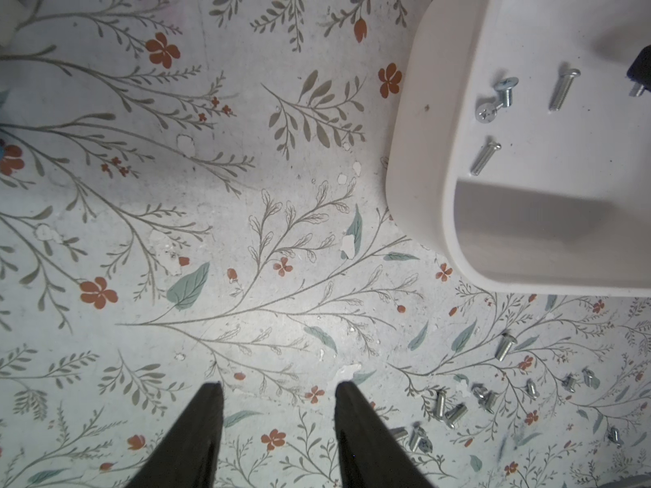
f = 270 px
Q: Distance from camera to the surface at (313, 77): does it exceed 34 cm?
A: no
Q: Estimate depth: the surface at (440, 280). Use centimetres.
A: roughly 22.5 cm
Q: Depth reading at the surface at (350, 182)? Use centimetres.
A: roughly 17.9 cm
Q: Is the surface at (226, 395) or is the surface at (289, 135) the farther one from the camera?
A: the surface at (226, 395)
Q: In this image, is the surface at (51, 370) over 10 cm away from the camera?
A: yes
